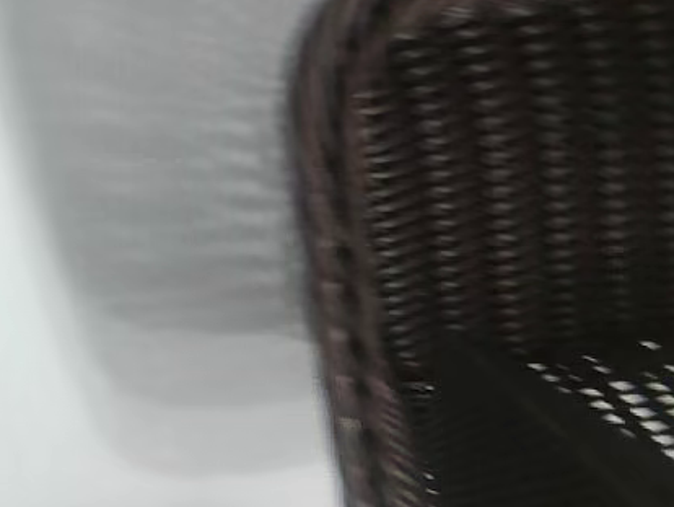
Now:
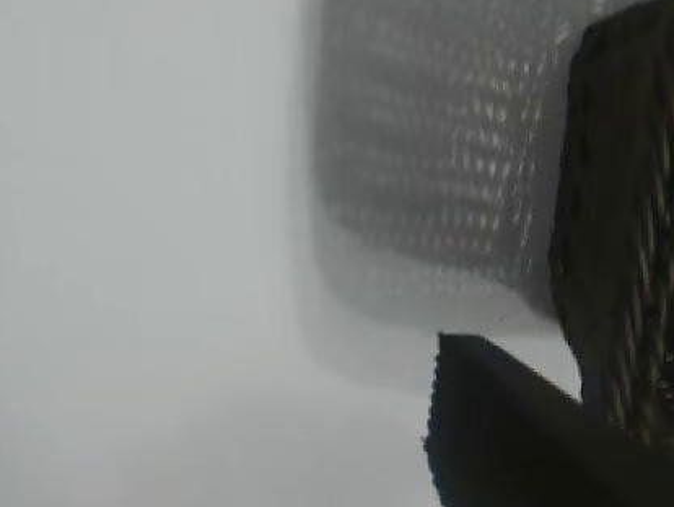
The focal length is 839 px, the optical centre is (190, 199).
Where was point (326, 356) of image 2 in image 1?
[124, 451]
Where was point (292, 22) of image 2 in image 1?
out of view
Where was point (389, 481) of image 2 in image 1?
out of view
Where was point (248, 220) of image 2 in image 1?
out of view
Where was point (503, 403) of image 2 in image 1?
on the gripper
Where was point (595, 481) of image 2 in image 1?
on the gripper
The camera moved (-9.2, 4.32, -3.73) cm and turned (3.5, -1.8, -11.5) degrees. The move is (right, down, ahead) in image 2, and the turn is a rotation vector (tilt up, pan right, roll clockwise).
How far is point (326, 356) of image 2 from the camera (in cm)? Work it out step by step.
Match in image 1: (124, 451)
Lens distortion: small
Without the rotation = (124, 451) rotated by (-3.5, 1.8, 11.5) degrees = (94, 491)
Parallax in x = 94 - 326 = -232 px
Pixels from centre = 94 - 190 = -96 px
Depth = (focal length × move right - pixels from centre × move ahead) / parallax = (839 × (-9.2) - (-96) × (-3.73)) / (-232) = (-7718.8 - 358.08) / (-232) = -8076.88 / (-232) = 34.8 cm
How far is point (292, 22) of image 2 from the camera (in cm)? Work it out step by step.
Match in image 1: out of view, so can't triangulate
Depth ≈ 32.3 cm
